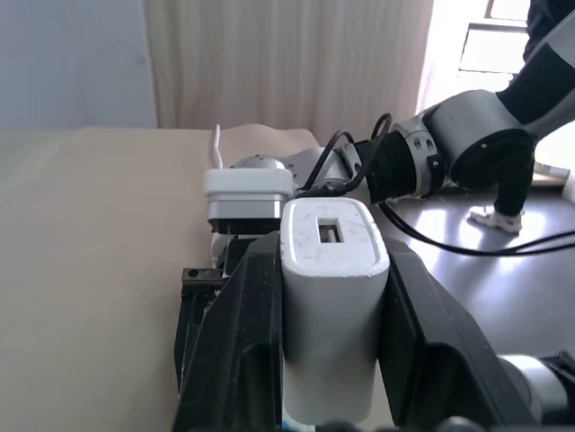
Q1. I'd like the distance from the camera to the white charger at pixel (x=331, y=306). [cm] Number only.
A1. 7.1

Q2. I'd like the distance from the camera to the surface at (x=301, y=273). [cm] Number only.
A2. 6.9

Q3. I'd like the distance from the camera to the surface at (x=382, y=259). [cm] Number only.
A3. 7.3

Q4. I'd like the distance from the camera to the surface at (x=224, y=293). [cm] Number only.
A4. 7.0

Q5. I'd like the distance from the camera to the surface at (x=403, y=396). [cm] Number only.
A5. 6.5

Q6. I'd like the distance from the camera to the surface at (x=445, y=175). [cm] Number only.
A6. 29.2

